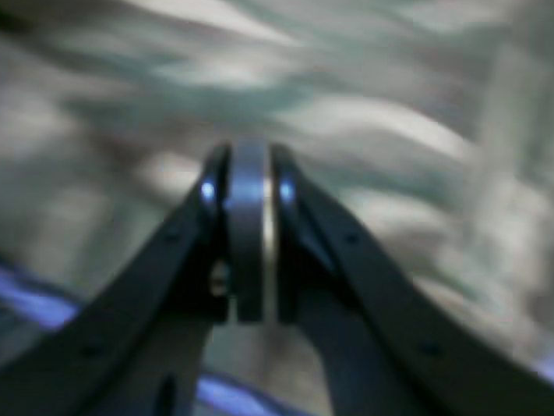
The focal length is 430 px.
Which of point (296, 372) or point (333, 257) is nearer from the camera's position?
point (333, 257)

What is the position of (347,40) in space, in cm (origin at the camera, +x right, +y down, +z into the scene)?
(2.6, -6.2, 16.0)

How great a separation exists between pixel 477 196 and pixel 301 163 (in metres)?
0.072

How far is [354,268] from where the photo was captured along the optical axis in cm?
7.6

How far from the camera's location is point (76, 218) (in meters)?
0.148

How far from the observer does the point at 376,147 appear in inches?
6.44

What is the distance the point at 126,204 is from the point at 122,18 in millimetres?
66

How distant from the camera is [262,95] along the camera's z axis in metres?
0.155

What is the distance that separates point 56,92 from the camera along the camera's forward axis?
5.81 inches

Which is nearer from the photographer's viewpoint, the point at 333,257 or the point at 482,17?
the point at 333,257

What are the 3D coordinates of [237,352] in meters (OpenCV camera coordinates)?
(-0.016, 0.057, 0.168)

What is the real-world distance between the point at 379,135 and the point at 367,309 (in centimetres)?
10.9

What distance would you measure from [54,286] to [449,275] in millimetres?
152

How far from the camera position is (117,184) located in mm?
149

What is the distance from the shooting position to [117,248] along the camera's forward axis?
15.0cm

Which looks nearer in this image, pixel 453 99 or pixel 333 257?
pixel 333 257

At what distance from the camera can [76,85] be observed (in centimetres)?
14.9

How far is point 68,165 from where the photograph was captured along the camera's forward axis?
148 millimetres

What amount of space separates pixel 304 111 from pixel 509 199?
0.089 metres

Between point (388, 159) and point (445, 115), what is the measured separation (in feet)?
0.090

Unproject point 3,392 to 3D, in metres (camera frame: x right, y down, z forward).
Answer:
(-0.032, 0.022, 0.049)
